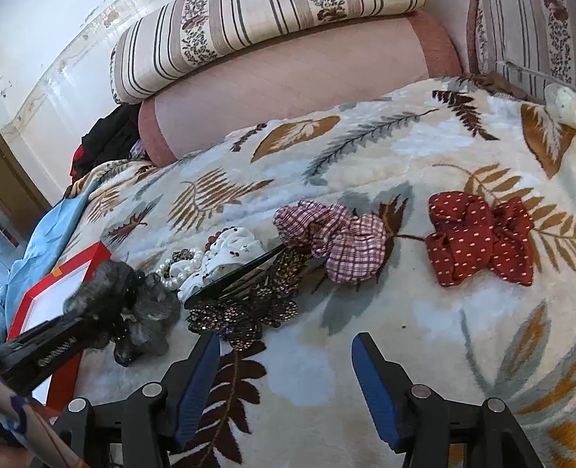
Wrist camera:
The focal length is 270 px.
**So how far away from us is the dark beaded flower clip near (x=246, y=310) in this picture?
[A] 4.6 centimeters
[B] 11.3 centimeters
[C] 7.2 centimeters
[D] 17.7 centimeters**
[D]

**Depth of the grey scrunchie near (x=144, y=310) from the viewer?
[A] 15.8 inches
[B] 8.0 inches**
[B]

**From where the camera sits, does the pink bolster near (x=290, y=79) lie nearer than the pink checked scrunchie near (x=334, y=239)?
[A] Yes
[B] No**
[B]

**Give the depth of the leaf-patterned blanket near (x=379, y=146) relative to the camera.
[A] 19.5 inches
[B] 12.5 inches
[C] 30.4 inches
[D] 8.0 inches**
[B]

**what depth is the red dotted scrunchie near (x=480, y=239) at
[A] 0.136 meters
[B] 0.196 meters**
[A]

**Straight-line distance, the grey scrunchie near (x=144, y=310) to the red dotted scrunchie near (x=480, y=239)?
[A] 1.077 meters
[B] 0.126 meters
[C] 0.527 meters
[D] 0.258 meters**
[D]

